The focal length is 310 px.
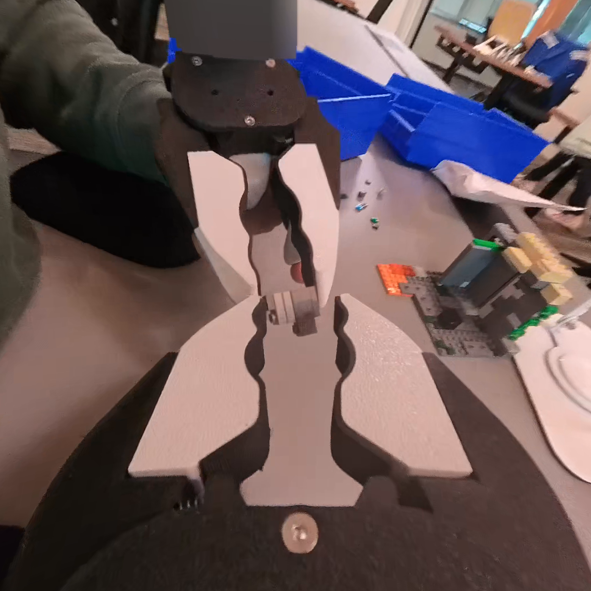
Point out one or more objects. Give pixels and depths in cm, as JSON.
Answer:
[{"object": "larger partial build", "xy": [487, 301], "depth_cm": 34.8}, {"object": "assembly", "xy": [292, 309], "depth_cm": 15.1}]

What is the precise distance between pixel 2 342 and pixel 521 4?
371.5 cm

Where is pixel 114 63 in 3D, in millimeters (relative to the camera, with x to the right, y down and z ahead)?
(-152, -194, 277)

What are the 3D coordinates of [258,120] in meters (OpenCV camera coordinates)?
(-0.019, -0.091, 0.170)

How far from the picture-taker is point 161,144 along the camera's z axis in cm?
16.1

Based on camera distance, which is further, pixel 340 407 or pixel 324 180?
pixel 324 180

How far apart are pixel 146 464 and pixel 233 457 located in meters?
0.018

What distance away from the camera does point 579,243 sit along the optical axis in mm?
2697

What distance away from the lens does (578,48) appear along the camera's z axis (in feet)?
9.711

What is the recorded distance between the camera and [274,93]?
177 mm

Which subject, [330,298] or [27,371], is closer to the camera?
[27,371]

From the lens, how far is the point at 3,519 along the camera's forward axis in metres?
0.146

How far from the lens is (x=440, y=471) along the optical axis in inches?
2.33

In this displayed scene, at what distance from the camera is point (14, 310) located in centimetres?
21.2

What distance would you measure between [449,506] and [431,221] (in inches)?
20.32

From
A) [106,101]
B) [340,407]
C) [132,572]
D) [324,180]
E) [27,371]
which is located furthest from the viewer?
[106,101]

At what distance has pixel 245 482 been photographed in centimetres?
18.5

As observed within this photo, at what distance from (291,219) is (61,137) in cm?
27.5
